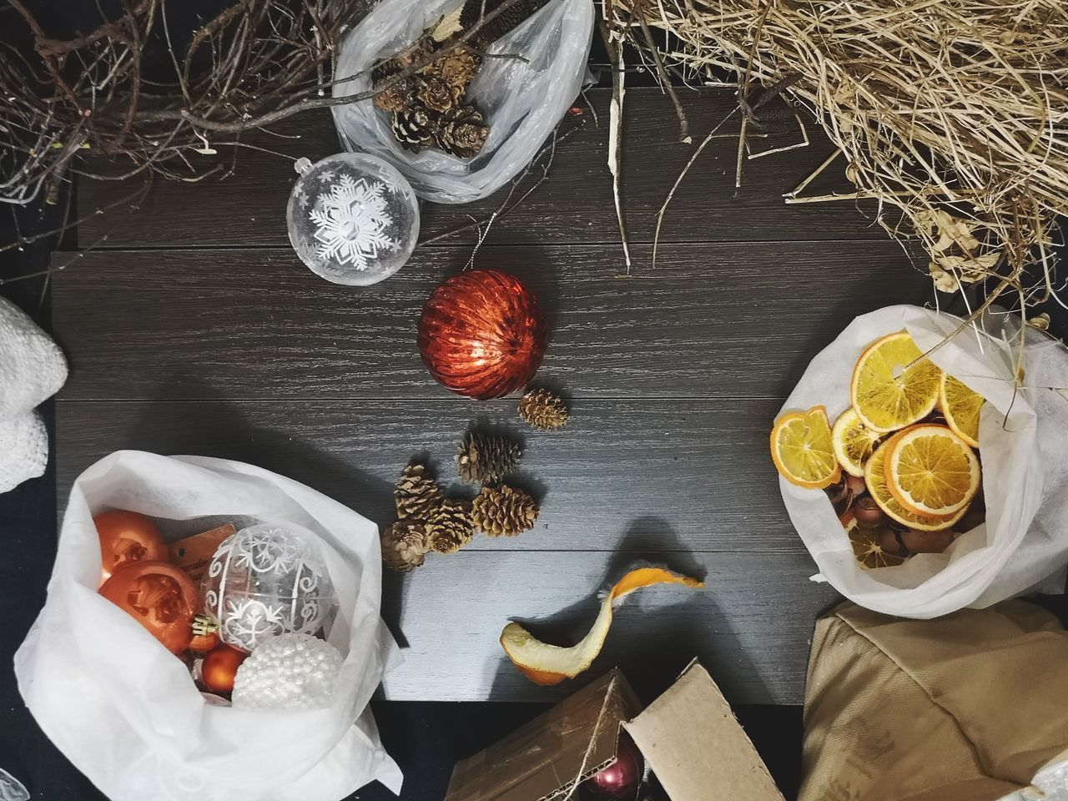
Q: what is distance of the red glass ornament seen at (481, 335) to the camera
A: Roughly 61.1 cm.
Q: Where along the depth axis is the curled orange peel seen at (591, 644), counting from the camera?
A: Depth: 66.4 cm.
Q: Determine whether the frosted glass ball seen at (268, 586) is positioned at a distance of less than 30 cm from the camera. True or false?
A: false
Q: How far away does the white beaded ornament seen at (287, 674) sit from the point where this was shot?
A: 61.7 cm.
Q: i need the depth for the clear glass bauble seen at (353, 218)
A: Roughly 62.2 cm.
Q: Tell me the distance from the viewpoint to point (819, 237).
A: It's 68.5 cm away.
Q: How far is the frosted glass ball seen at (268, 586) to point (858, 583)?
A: I get 36.5 cm.
